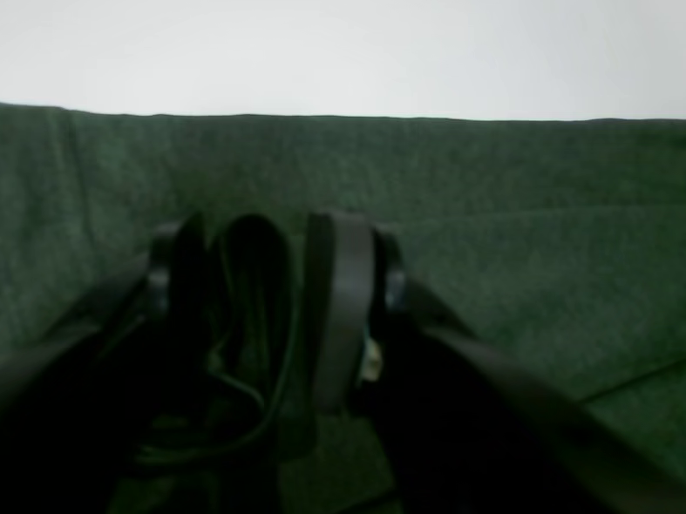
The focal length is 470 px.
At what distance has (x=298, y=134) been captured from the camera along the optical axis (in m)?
0.15

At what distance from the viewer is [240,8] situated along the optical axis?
0.16 meters

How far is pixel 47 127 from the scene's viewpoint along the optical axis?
0.392 feet

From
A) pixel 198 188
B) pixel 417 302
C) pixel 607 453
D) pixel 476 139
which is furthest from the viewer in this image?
pixel 476 139

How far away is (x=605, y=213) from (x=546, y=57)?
0.233 feet

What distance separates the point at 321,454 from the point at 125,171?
0.314 ft

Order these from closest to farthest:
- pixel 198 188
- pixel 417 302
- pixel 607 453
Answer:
pixel 607 453, pixel 417 302, pixel 198 188

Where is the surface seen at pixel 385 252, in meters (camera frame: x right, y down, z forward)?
(0.008, -0.001, 0.094)

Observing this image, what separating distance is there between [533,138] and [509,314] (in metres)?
0.07

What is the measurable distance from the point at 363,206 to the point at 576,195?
0.09 meters

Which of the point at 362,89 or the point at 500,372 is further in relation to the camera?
the point at 362,89

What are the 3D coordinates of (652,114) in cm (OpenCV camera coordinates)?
(13.8, -6.4, 23.8)

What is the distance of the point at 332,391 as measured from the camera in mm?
94

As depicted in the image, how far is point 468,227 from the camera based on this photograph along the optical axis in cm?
17.1

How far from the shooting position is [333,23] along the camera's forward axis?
17.2cm

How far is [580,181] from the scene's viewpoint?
20.0 cm

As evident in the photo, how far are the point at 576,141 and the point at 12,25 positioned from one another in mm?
204

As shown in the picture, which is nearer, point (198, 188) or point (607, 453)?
point (607, 453)

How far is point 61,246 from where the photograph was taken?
0.366ft

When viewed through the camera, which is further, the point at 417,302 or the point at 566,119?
the point at 566,119

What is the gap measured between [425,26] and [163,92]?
10.5cm

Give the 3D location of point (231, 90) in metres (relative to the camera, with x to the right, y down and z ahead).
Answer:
(-0.036, -0.054, 0.151)

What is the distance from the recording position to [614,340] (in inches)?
7.34
